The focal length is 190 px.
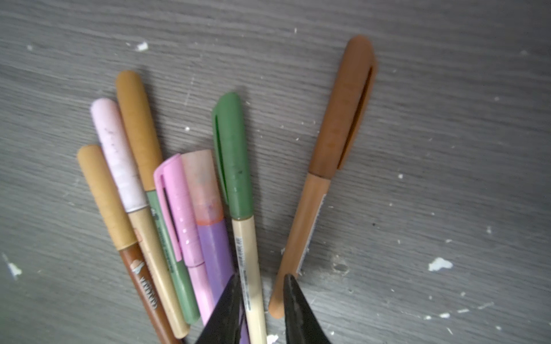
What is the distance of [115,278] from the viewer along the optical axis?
12.9 centimetres

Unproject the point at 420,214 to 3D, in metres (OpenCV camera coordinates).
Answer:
(0.077, 0.019, 0.096)

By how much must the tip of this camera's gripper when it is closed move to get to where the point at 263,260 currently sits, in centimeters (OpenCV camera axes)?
(-0.3, -0.3, 1.7)

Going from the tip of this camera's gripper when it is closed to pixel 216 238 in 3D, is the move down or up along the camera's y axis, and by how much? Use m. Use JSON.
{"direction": "up", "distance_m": 0.019}

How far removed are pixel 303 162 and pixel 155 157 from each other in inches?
3.04

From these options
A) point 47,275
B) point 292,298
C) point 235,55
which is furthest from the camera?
point 47,275

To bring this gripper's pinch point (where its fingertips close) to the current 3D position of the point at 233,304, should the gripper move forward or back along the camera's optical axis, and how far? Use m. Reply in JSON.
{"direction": "back", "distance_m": 0.019}

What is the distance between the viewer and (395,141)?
93mm

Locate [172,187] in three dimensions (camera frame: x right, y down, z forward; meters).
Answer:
(-0.048, 0.007, 0.098)

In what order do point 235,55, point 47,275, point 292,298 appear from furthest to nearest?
1. point 47,275
2. point 235,55
3. point 292,298

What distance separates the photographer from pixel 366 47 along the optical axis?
80mm

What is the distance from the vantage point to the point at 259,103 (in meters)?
0.099

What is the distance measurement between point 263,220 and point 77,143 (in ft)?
0.401

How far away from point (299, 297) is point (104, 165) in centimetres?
11.9

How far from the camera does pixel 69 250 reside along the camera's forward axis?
13.2 centimetres

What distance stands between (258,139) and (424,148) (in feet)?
0.265

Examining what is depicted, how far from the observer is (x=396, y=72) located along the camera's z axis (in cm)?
8.9

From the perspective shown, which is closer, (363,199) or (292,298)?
(292,298)

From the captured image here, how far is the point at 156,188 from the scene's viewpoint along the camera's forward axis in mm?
98

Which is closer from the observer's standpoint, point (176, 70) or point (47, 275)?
point (176, 70)

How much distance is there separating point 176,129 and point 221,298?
0.082m

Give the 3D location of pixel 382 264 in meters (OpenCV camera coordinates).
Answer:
(0.062, 0.045, 0.103)

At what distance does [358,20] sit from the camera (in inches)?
3.47

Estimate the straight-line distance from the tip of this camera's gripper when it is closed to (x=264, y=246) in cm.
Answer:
1.9

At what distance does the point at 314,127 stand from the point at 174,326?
0.445ft

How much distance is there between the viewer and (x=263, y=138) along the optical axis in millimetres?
102

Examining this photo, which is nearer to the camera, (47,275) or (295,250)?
(295,250)
